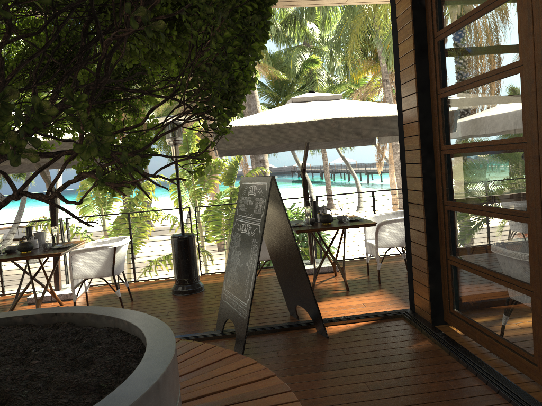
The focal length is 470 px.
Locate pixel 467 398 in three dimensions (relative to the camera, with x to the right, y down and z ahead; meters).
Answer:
(1.17, 1.22, 2.79)

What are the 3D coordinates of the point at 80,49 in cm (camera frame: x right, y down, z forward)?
(-62, -47, 153)

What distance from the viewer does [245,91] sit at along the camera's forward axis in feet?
4.36

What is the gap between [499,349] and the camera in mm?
3211

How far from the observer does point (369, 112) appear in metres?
4.65

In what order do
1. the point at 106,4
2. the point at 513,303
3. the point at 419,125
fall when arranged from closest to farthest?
the point at 106,4, the point at 513,303, the point at 419,125

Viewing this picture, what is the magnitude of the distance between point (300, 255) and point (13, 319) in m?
2.13

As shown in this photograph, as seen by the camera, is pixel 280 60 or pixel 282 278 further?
pixel 280 60

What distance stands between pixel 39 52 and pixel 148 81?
3.62 feet

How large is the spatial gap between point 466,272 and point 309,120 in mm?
1907

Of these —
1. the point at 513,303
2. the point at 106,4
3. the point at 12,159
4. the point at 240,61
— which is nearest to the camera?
the point at 12,159

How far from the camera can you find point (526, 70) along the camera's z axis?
2687 mm

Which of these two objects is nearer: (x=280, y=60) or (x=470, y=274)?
(x=470, y=274)

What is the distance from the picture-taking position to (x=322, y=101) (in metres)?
5.30

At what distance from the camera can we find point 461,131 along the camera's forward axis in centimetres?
350

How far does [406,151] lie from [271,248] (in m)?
1.50

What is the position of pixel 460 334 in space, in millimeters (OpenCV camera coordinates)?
(1522, 1131, 3764)

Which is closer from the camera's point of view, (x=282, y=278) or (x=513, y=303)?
(x=513, y=303)

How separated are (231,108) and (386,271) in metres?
5.15

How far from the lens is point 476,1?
125 inches

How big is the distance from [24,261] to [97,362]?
76.6ft

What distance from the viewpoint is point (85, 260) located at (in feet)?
16.6

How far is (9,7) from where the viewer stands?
0.68 m
